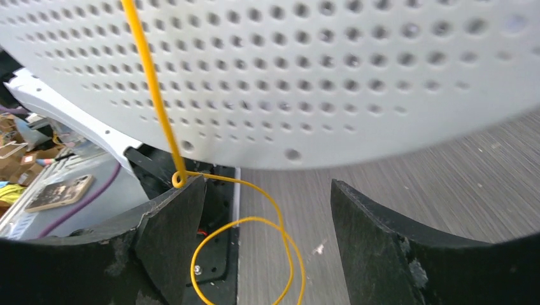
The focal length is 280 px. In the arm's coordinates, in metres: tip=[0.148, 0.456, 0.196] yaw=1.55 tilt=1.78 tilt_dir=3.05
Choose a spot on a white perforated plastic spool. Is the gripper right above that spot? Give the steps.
White perforated plastic spool: at (310, 84)
Spot straight below the gripper: below the picture
Gap right in the picture ≈ 0.036 m
Gap up in the picture ≈ -0.059 m, after correcting for the viewing angle (in raw pixels, the point is above the landing spot)
Picture right, in the arm's axes = (cos(yaw), sin(yaw)) = (cos(1.55), sin(1.55)) = (0.021, 1.000)
Picture up, in the arm's axes = (-sin(yaw), cos(yaw)) = (-1.000, 0.021)
Move = gap right × picture right + gap up × picture up = 0.036 × (0.021, 1.000) + (-0.059) × (-1.000, 0.021) = (0.060, 0.035) m
Target = tip + move = (0.148, 0.456) + (0.060, 0.035) = (0.208, 0.491) m
Length of the move = √(0.060² + 0.035²) = 0.069 m
Lined up (within 0.02 m)? 0.069 ≥ 0.02, so no
